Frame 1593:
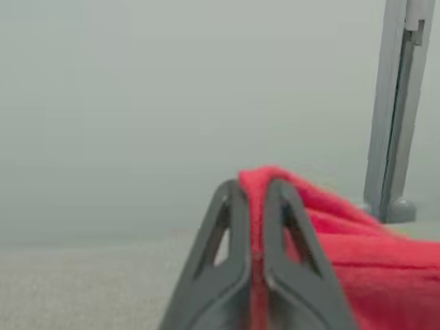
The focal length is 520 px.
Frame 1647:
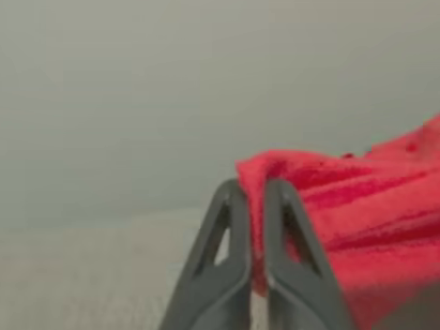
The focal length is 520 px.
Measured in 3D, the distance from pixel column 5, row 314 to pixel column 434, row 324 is 20.2 cm.
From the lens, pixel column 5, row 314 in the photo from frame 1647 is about 26.8 cm away.
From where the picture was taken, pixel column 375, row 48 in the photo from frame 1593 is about 66.4 cm away.
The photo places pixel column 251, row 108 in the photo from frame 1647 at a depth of 52.5 cm.
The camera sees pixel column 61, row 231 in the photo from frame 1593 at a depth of 72.0 cm.
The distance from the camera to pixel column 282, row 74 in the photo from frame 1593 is 66.4 cm.
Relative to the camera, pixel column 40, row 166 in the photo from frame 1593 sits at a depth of 68.4 cm.
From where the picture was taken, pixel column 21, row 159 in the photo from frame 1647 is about 56.4 cm away.
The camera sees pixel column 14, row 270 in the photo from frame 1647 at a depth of 29.9 cm.
